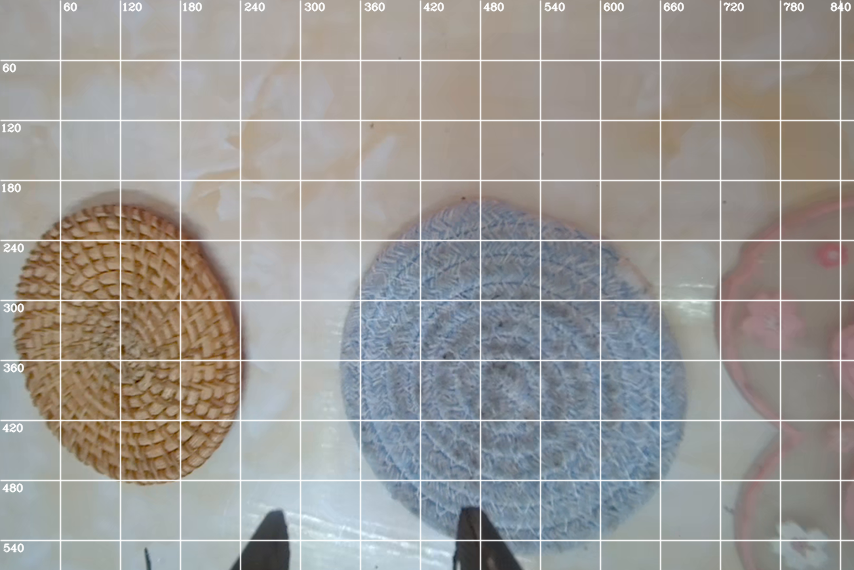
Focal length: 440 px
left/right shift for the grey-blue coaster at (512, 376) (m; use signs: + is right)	0.047
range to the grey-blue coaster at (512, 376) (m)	0.143
